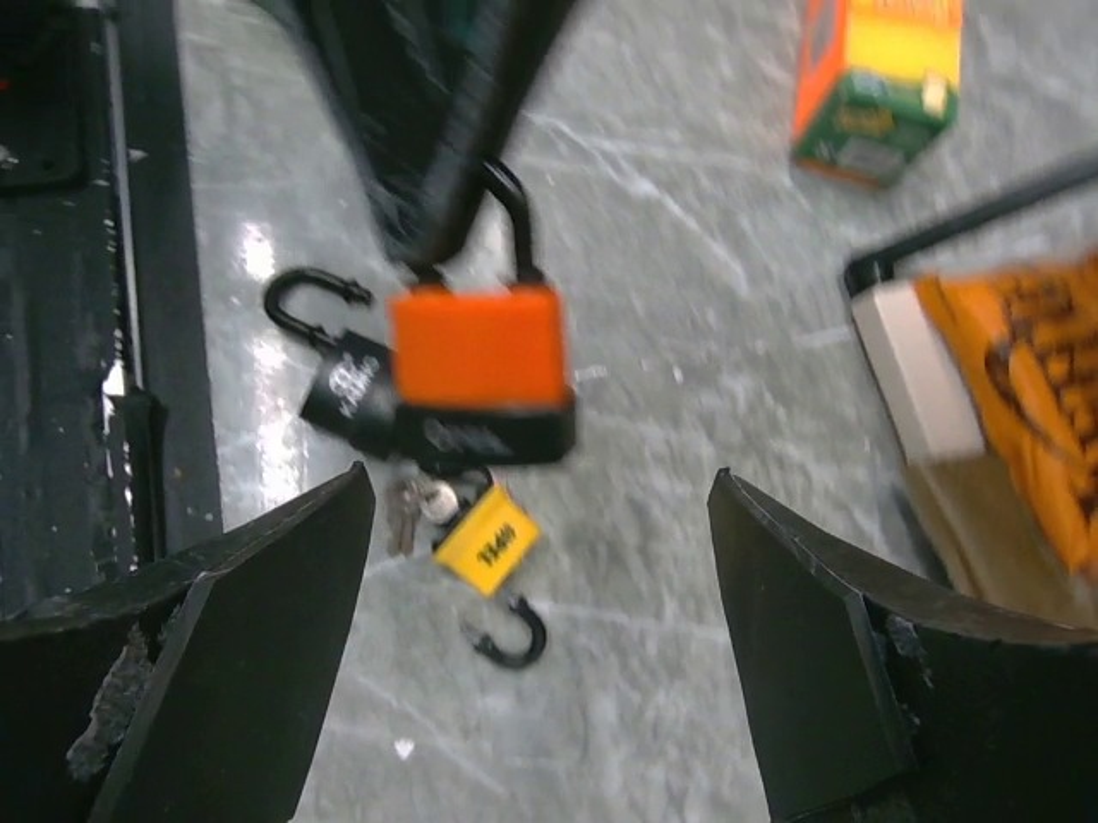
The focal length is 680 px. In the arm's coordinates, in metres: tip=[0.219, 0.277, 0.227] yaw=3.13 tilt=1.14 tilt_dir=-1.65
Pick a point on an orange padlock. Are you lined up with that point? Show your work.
Orange padlock: pixel (486, 393)
Spot straight below the gripper: (499, 545)
Error right in the picture ≈ -0.012 m
Error up in the picture ≈ 0.023 m
Picture right, in the arm's axes = (cos(yaw), sin(yaw)) = (cos(3.13), sin(3.13)) = (-1.000, 0.012)
Picture up, in the arm's axes = (-sin(yaw), cos(yaw)) = (-0.012, -1.000)
Move = error right × picture right + error up × picture up = -0.012 × (-1.000, 0.012) + 0.023 × (-0.012, -1.000) = (0.012, -0.023) m
Goal = tip + move = (0.219, 0.277) + (0.012, -0.023) = (0.231, 0.254) m
Length of the move = √(0.012² + (-0.023)²) = 0.026 m
Lined up (within 0.02 m)? 0.026 ≥ 0.02, so no
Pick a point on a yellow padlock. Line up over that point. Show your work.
Yellow padlock: pixel (486, 547)
Spot straight below the gripper: (499, 545)
Error right in the picture ≈ -0.006 m
Error up in the picture ≈ -0.001 m
Picture right, in the arm's axes = (cos(yaw), sin(yaw)) = (cos(3.13), sin(3.13)) = (-1.000, 0.012)
Picture up, in the arm's axes = (-sin(yaw), cos(yaw)) = (-0.012, -1.000)
Move = error right × picture right + error up × picture up = -0.006 × (-1.000, 0.012) + (-0.001) × (-0.012, -1.000) = (0.006, 0.001) m
Goal = tip + move = (0.219, 0.277) + (0.006, 0.001) = (0.225, 0.278) m
Length of the move = √(0.006² + 0.001²) = 0.006 m
Lined up before the move (within 0.02 m)? 0.006 < 0.02, so yes
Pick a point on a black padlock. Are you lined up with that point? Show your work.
Black padlock: pixel (352, 393)
Spot straight below the gripper: (499, 545)
Error right in the picture ≈ -0.076 m
Error up in the picture ≈ 0.074 m
Picture right, in the arm's axes = (cos(yaw), sin(yaw)) = (cos(3.13), sin(3.13)) = (-1.000, 0.012)
Picture up, in the arm's axes = (-sin(yaw), cos(yaw)) = (-0.012, -1.000)
Move = error right × picture right + error up × picture up = -0.076 × (-1.000, 0.012) + 0.074 × (-0.012, -1.000) = (0.075, -0.075) m
Goal = tip + move = (0.219, 0.277) + (0.075, -0.075) = (0.294, 0.202) m
Length of the move = √(0.075² + (-0.075)²) = 0.106 m
Lined up (within 0.02 m)? 0.106 ≥ 0.02, so no
